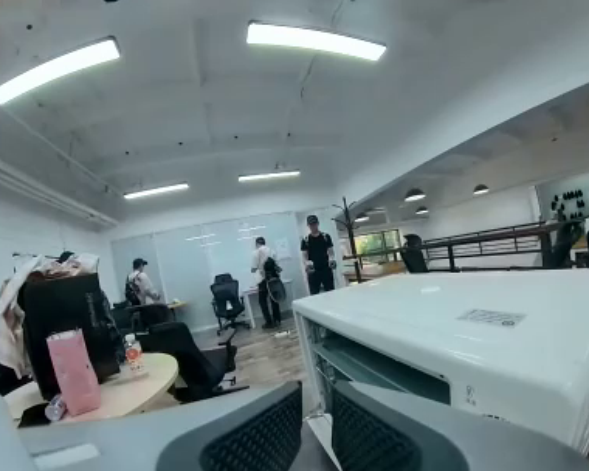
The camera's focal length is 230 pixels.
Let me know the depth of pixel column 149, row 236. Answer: Roughly 4.938 metres from the viewpoint.
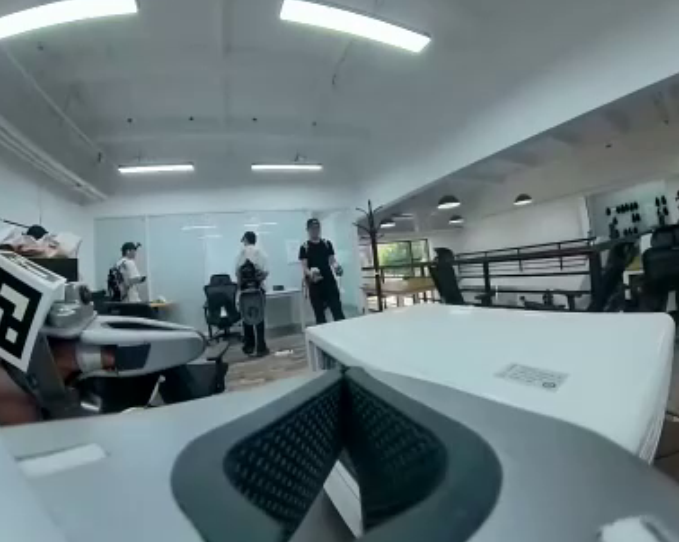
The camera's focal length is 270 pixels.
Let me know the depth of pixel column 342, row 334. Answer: Roughly 0.378 metres from the viewpoint.
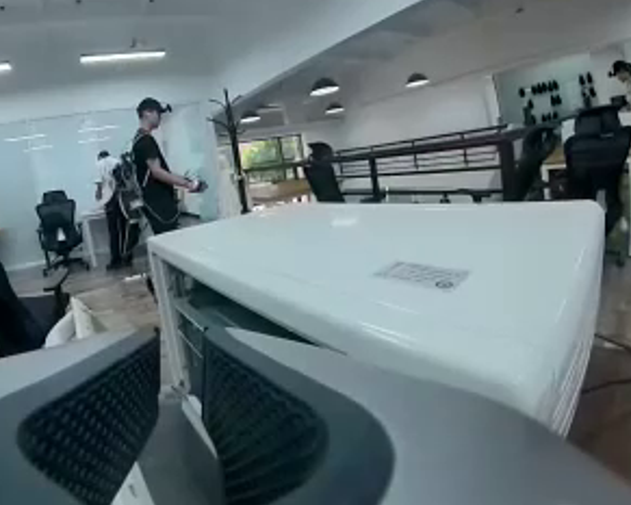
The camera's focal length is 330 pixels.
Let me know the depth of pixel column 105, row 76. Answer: Roughly 3.830 metres from the viewpoint.
